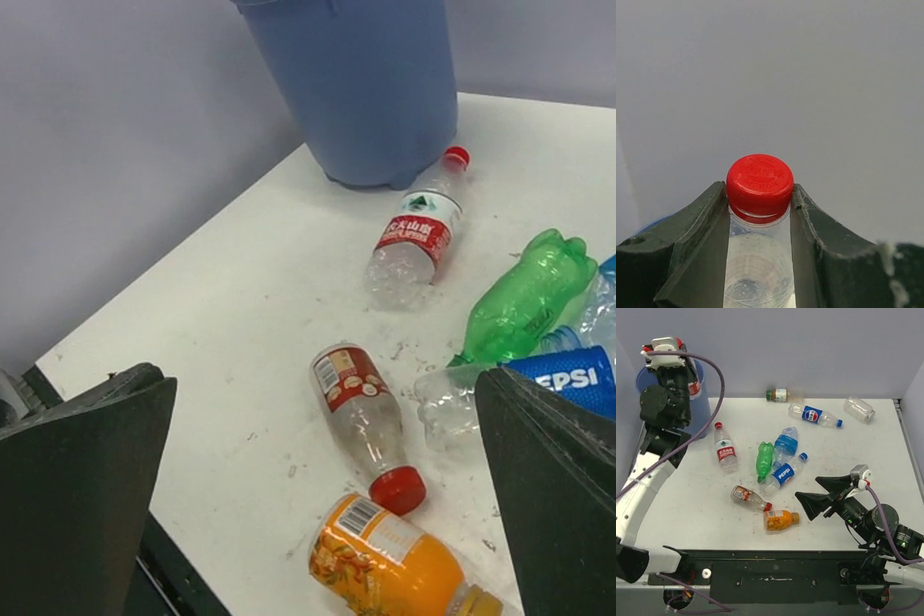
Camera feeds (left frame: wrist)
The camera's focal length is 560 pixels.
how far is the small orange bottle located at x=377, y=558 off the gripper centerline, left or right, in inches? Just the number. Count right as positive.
+1.2
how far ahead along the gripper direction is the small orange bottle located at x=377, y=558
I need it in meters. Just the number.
0.018
